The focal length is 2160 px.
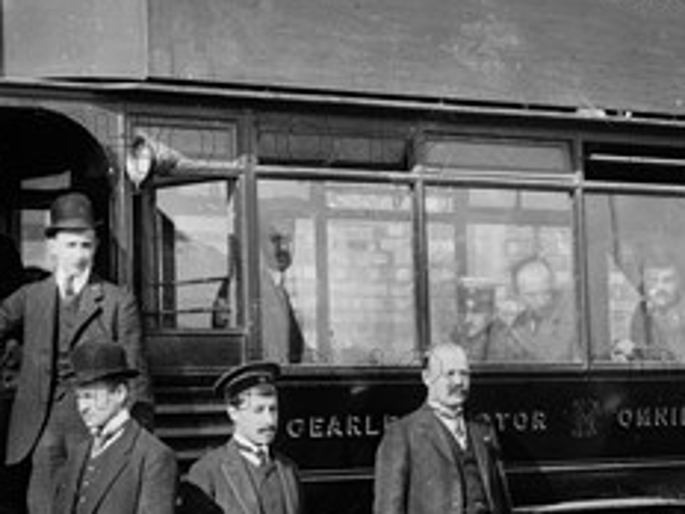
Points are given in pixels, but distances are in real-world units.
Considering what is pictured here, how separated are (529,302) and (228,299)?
1.55m

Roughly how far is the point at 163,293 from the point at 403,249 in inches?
45.8

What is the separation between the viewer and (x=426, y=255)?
901cm

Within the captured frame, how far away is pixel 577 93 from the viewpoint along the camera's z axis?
9621 mm

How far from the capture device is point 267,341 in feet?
28.0

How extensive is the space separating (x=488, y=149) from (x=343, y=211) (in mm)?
845

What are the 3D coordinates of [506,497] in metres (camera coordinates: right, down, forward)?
(0.66, 0.98, 8.75)

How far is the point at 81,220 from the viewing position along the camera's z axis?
8.04m

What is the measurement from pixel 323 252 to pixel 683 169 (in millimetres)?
2052

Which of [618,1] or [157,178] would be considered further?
[618,1]

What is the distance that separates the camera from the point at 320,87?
881 centimetres

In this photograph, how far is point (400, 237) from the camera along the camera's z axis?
896 centimetres

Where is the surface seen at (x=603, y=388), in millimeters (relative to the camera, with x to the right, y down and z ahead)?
(1153, 580, 9536)

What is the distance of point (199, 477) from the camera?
799 cm

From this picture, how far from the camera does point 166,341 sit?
8330mm

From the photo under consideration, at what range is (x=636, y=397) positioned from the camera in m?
9.63

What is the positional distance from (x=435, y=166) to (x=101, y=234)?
1561 mm

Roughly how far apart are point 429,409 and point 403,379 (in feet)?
1.28

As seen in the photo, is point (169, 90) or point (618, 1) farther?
point (618, 1)

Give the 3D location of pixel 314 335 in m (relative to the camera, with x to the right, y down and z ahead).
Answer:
(-0.11, 0.32, 8.69)
